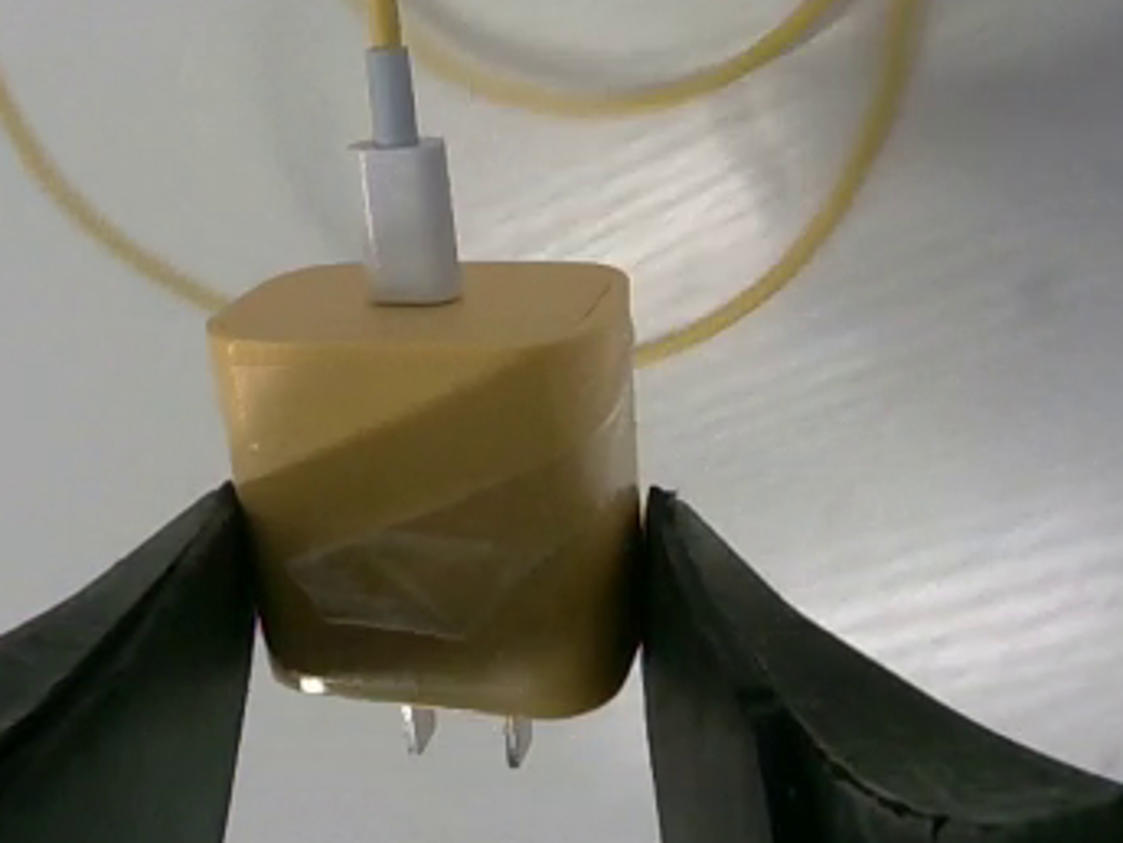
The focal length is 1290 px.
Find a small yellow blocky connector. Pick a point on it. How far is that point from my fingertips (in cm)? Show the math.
Where the fingertips would meet: at (447, 522), depth: about 14.9 cm
Small yellow blocky connector: at (435, 459), depth: about 12.4 cm
Ahead = object depth - fingertip depth = 12.4 - 14.9 = -2.5 cm
Right of the fingertips: about 0.0 cm
Down from the fingertips: about -0.9 cm
Straight-line distance = sqrt(ahead^2 + right^2 + down^2) = sqrt((-2.5)^2 + 0.0^2 + (-0.9)^2) = 2.7 cm
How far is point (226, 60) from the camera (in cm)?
24.5
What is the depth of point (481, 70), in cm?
21.6
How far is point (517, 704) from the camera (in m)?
0.13
